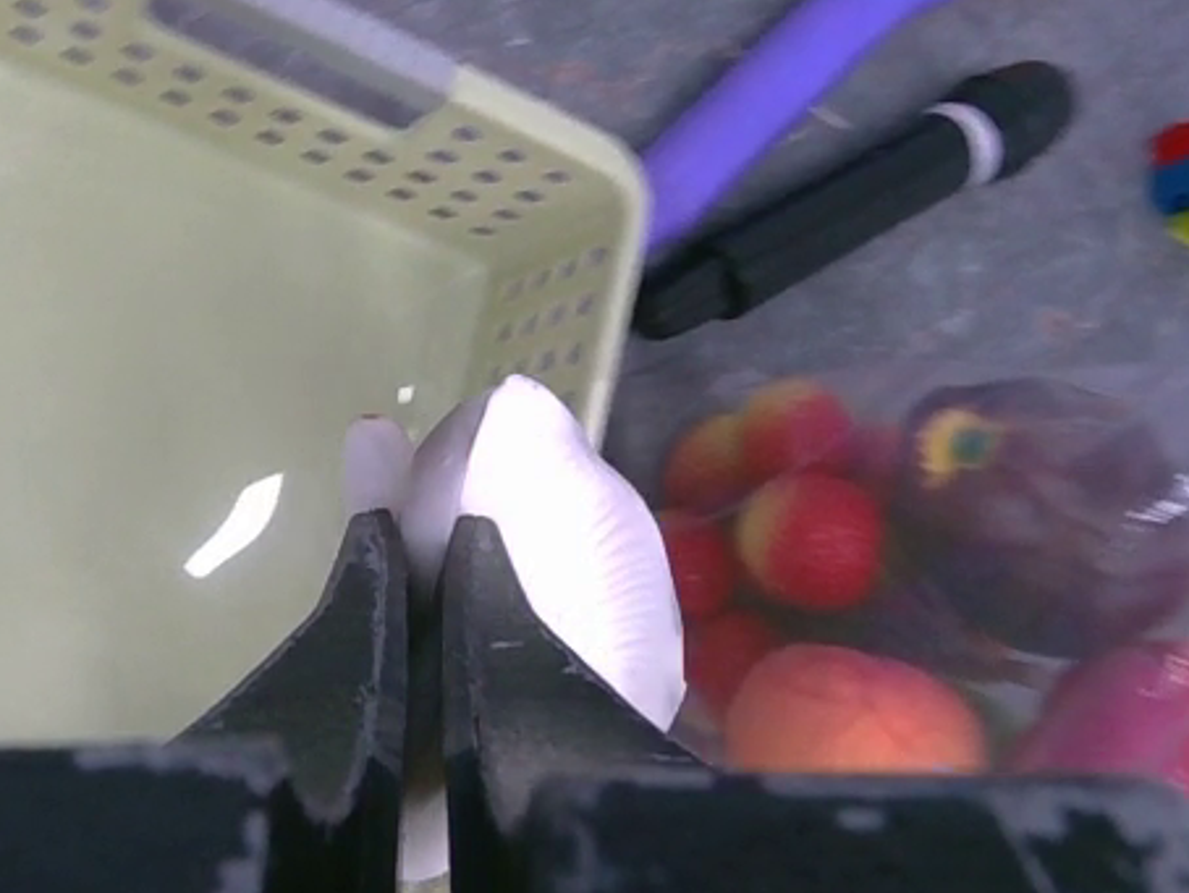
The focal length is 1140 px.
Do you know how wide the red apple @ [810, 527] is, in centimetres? 3.9 centimetres
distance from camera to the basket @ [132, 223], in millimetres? 341 millimetres
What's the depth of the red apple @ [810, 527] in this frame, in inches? 12.3 inches
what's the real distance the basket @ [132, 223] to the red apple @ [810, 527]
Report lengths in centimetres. 21.6 centimetres
